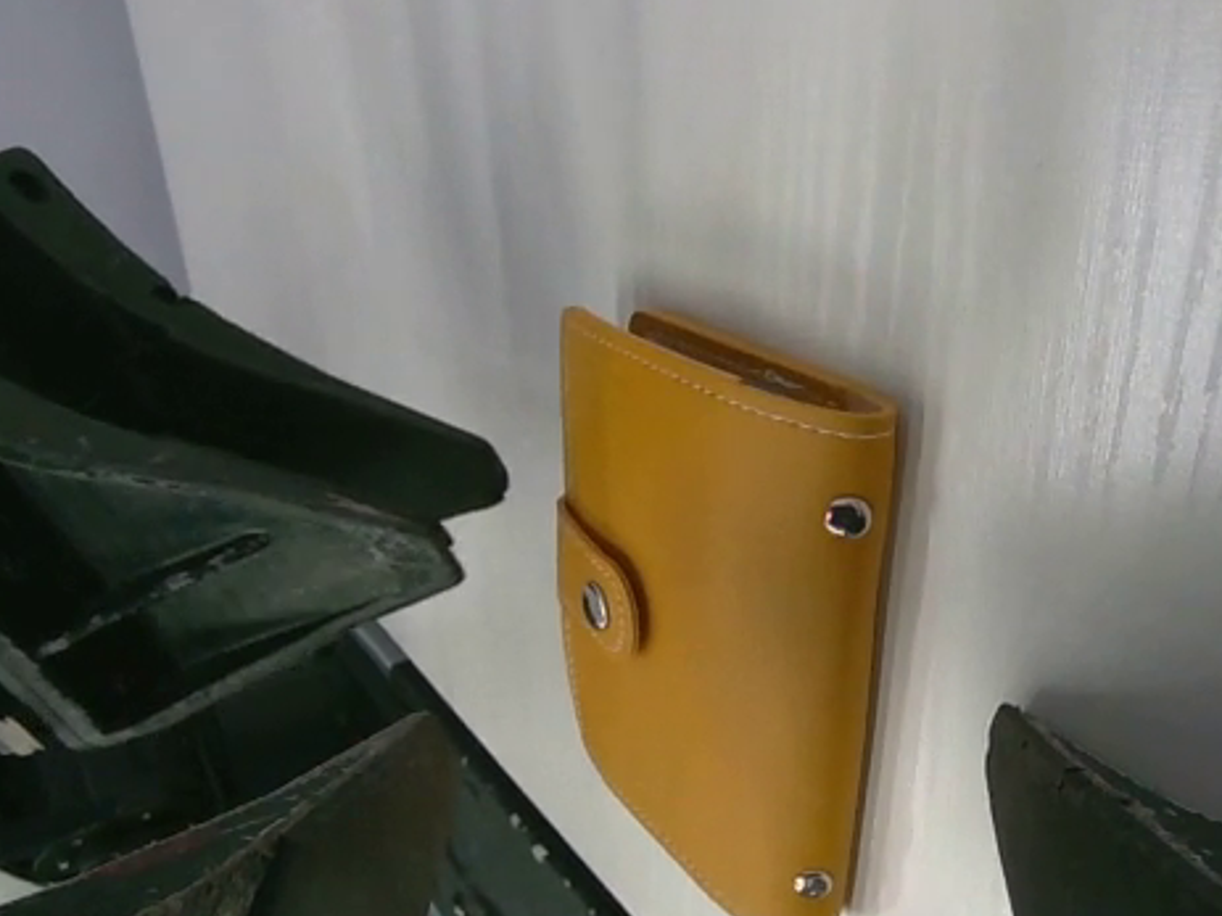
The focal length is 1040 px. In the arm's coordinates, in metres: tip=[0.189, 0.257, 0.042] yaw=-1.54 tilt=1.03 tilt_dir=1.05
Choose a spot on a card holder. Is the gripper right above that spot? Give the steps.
Card holder: pixel (724, 513)
Where the gripper would land: (859, 686)
Gap right in the picture ≈ -0.023 m
Gap up in the picture ≈ 0.024 m
Picture right, in the arm's axes = (cos(yaw), sin(yaw)) = (cos(-1.54), sin(-1.54)) = (0.031, -1.000)
Picture up, in the arm's axes = (-sin(yaw), cos(yaw)) = (1.000, 0.031)
Move = gap right × picture right + gap up × picture up = -0.023 × (0.031, -1.000) + 0.024 × (1.000, 0.031) = (0.023, 0.024) m
Goal = tip + move = (0.189, 0.257) + (0.023, 0.024) = (0.212, 0.281) m
Distance to move = √(0.023² + 0.024²) = 0.033 m
Lined up (within 0.02 m)? 0.033 ≥ 0.02, so no
